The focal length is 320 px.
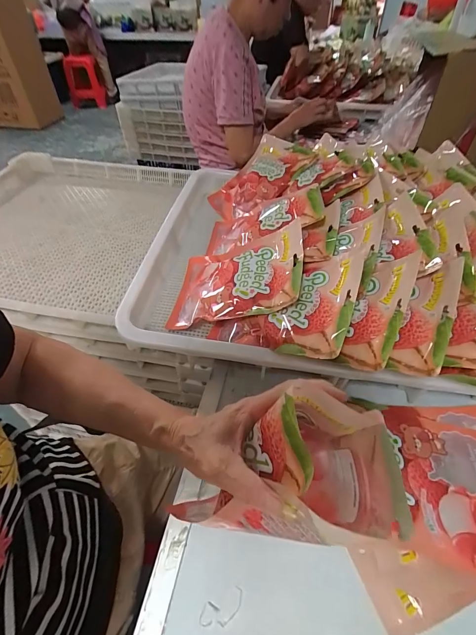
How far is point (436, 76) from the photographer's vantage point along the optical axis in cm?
92.7

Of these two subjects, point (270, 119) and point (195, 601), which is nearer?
point (195, 601)

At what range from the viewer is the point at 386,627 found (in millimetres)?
284

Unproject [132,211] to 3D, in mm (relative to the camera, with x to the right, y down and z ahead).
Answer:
(-257, -259, 772)

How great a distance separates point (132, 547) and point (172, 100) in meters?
1.569

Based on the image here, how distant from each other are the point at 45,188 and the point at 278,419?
2.979 ft

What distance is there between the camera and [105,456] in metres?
0.480

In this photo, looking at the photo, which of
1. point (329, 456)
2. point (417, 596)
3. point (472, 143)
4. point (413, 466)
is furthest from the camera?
point (472, 143)

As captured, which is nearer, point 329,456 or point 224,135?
point 329,456

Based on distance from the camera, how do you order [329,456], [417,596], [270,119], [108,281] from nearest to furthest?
[329,456] < [417,596] < [108,281] < [270,119]

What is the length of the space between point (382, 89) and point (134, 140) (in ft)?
3.887

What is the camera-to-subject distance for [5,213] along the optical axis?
775 mm

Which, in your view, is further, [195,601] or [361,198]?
[361,198]

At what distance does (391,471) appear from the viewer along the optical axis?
0.650 ft

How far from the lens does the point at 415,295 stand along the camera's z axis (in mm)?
377

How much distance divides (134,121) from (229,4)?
725 millimetres

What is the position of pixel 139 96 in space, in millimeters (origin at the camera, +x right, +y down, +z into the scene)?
(-448, -1009, 1446)

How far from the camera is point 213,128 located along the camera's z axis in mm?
1018

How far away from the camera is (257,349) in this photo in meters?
0.403

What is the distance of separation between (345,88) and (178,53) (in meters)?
1.566

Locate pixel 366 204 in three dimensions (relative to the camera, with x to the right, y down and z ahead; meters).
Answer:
(0.211, -0.185, 0.519)

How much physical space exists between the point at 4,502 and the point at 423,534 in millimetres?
375

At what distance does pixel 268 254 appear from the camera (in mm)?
469
